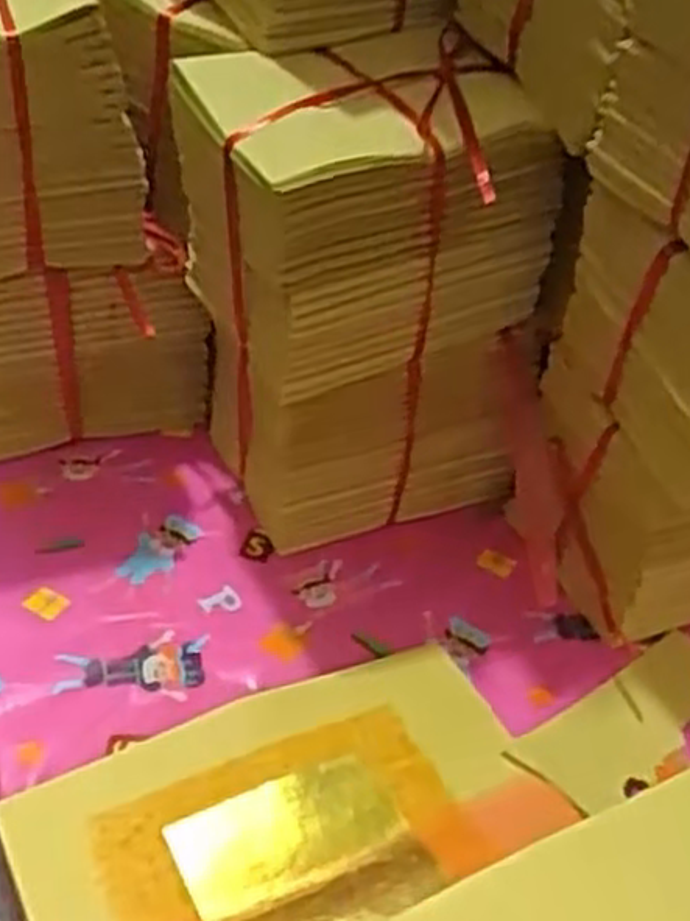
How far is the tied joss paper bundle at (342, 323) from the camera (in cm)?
62.9
